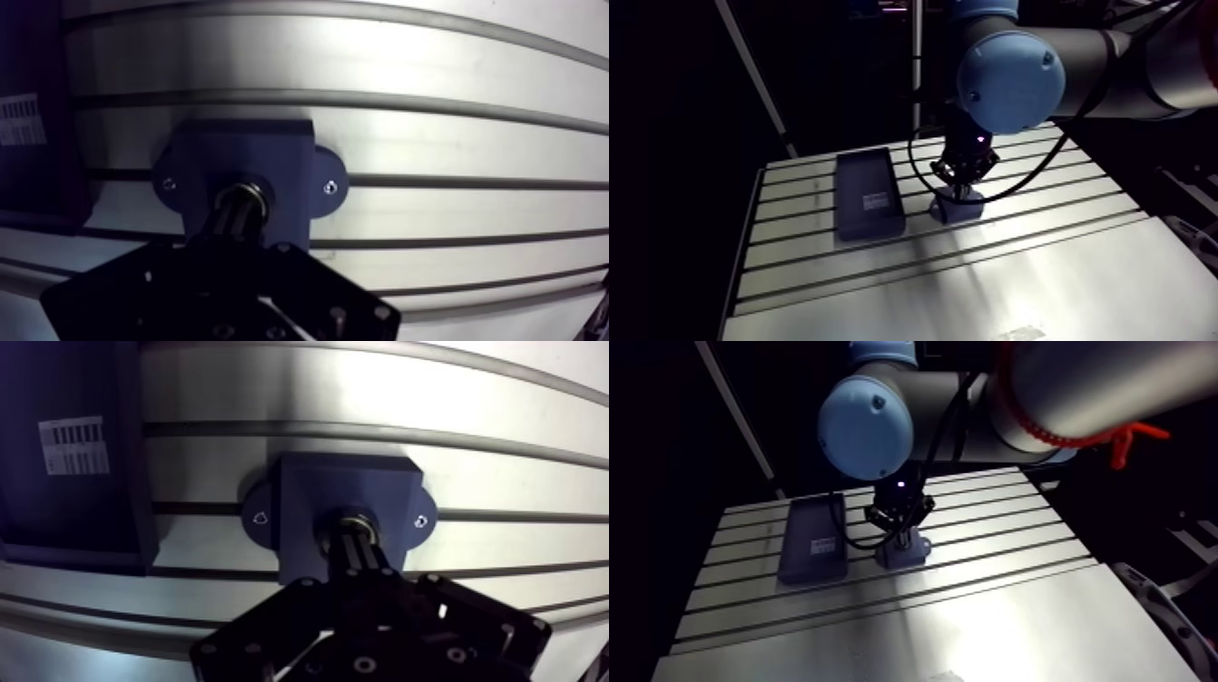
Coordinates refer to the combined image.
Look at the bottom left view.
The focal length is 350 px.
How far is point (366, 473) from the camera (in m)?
0.17
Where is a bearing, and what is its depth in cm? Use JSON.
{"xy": [349, 515], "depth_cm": 17.8}
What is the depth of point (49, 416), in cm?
16.8
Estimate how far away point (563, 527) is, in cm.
21.9
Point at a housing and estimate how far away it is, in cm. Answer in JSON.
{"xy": [308, 486], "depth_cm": 17.5}
